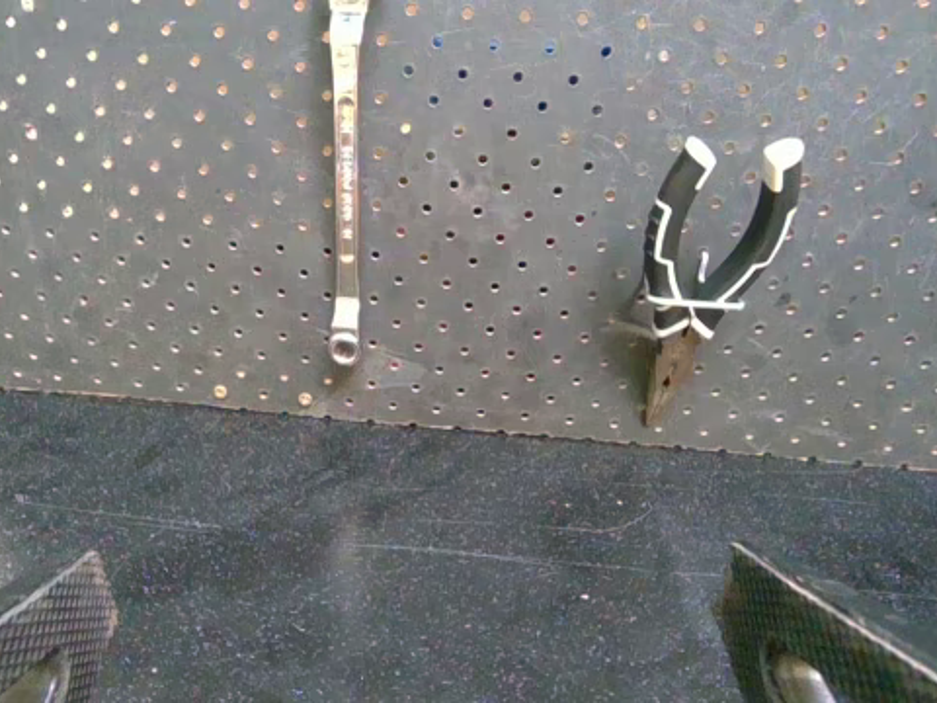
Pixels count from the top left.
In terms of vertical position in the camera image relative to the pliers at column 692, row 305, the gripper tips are further down.
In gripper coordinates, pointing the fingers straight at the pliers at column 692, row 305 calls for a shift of 12.6 cm right and 3.9 cm down.
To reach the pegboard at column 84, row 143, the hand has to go left.
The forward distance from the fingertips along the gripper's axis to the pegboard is 26.3 cm.
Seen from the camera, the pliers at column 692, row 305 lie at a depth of 30.0 cm.
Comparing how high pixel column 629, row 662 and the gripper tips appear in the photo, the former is lower.
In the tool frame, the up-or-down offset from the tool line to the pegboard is 2.5 cm up.
